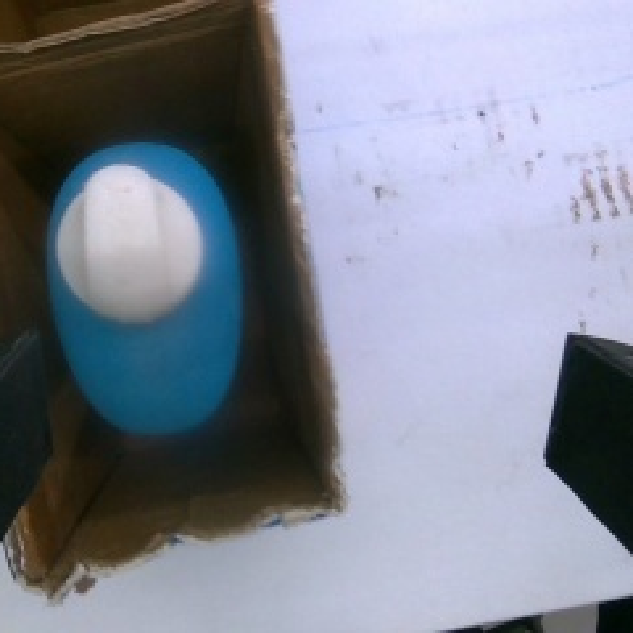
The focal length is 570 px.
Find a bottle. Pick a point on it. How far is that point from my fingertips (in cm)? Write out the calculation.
Where the fingertips would meet: at (289, 355), depth: about 11.4 cm
Bottle: at (149, 346), depth: about 14.8 cm
Forward = object depth - fingertip depth = 14.8 - 11.4 = 3.4 cm
Right of the fingertips: about -3.3 cm
Down from the fingertips: about 0.0 cm
Total distance = sqrt(forward^2 + right^2 + down^2) = sqrt(3.4^2 + (-3.3)^2 + 0.0^2) = 4.7 cm
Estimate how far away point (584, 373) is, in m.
0.088
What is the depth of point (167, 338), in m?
0.147
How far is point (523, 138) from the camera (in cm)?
33.0
